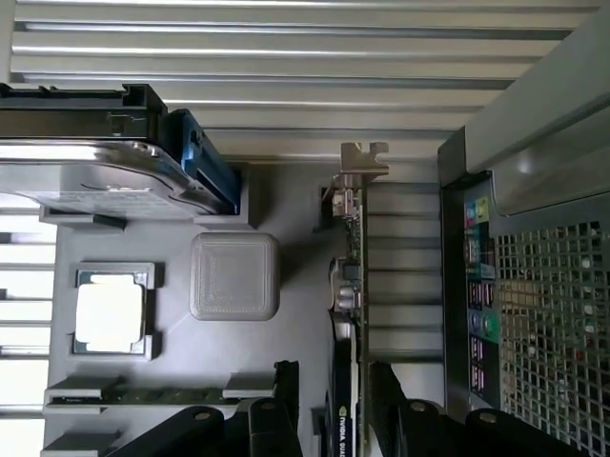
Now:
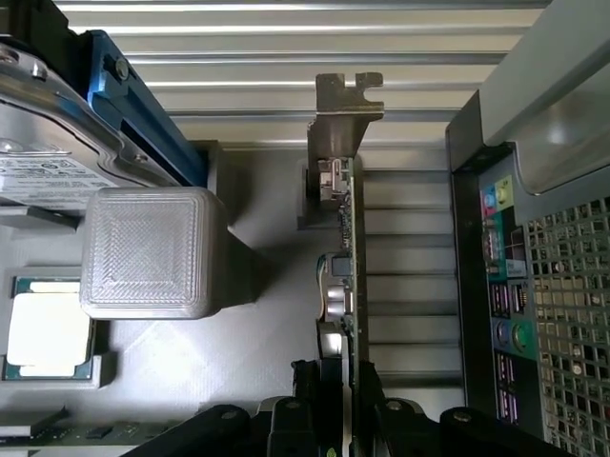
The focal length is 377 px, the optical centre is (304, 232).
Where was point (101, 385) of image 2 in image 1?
[152, 358]
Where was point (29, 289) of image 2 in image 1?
[89, 281]
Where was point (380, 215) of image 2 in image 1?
[381, 220]
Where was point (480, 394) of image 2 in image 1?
[457, 368]
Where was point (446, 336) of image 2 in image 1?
[431, 322]
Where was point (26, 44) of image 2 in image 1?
[154, 140]
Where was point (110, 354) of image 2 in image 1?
[156, 334]
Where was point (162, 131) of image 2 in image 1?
[215, 168]
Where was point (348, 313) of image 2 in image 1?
[356, 308]
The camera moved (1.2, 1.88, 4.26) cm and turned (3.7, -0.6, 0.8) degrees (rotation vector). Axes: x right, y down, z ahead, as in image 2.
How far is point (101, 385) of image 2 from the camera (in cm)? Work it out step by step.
In image 1: (152, 358)
Lens distortion: small
Corrected for the turn = (152, 358) rotated by (-3.7, 0.6, -0.8) degrees = (155, 387)
Shift in x = 155 - 101 = 54 px
Pixels from centre = 155 - 304 = -149 px
Depth = (focal length * move right - pixels from centre * move ahead) / shift = (377 * 1.2 - (-149) * 4.26) / 54 = (452.4 - (-634.74)) / 54 = 1087.14 / 54 = 20.1 cm
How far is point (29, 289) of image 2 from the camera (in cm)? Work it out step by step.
In image 1: (89, 281)
Lens distortion: small
Corrected for the turn = (89, 281) rotated by (-3.7, 0.6, -0.8) degrees = (93, 309)
Shift in x = 93 - 29 = 64 px
Pixels from centre = 93 - 304 = -211 px
Depth = (focal length * move right - pixels from centre * move ahead) / shift = (377 * 1.2 - (-211) * 4.26) / 64 = (452.4 - (-898.86)) / 64 = 1351.26 / 64 = 21.1 cm
